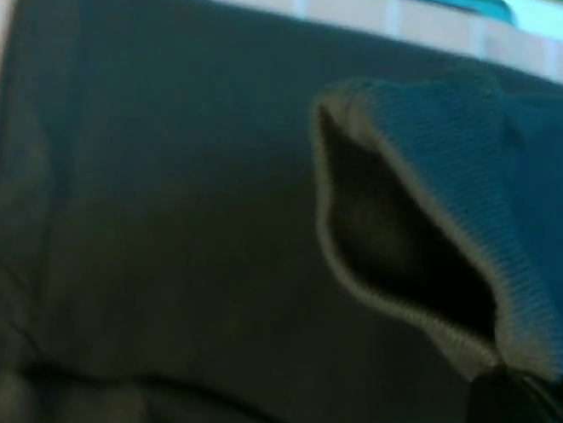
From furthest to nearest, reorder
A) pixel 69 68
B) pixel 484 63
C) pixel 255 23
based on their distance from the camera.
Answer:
pixel 484 63 > pixel 255 23 > pixel 69 68

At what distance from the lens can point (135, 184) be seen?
0.972 ft

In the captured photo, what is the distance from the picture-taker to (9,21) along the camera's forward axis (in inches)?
11.35

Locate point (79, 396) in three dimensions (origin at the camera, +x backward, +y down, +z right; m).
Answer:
(-0.279, 0.068, -0.074)

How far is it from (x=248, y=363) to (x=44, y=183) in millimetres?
106

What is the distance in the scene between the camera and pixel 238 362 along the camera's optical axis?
30.6 cm

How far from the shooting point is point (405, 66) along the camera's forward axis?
356 millimetres

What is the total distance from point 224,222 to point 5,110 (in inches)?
3.68

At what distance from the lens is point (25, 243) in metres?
0.279

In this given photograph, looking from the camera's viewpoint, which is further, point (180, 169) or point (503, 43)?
point (503, 43)

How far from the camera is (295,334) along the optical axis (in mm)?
318

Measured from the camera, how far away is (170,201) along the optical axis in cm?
30.2

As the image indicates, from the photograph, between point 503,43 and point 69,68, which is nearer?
point 69,68

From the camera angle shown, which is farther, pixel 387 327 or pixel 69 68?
pixel 387 327

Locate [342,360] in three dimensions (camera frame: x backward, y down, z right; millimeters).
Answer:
(-325, 63, 26)

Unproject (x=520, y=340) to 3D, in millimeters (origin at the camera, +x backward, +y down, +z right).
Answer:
(-113, 19, 35)

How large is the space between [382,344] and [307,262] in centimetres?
5.0

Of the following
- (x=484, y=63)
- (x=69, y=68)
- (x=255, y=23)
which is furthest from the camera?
(x=484, y=63)

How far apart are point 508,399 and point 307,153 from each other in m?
0.228

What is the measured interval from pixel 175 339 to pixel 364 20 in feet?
0.551

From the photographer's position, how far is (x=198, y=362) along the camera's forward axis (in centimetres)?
29.9

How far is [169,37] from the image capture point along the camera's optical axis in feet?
0.998

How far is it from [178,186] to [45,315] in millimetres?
71
